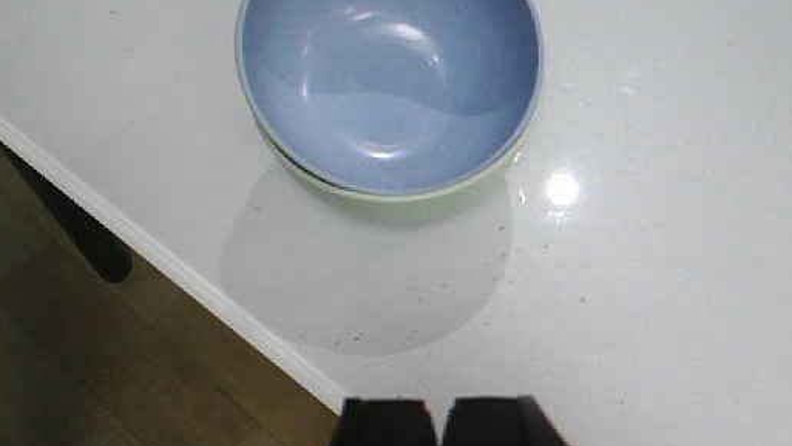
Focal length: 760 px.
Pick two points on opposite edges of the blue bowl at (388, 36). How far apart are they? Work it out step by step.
True size ≈ 13.2 cm
Opposite edges: (236, 52), (539, 52)
Apparent size = 539 − 236 = 303 px
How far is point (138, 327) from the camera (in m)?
1.23
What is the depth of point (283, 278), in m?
0.36
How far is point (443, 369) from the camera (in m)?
0.34
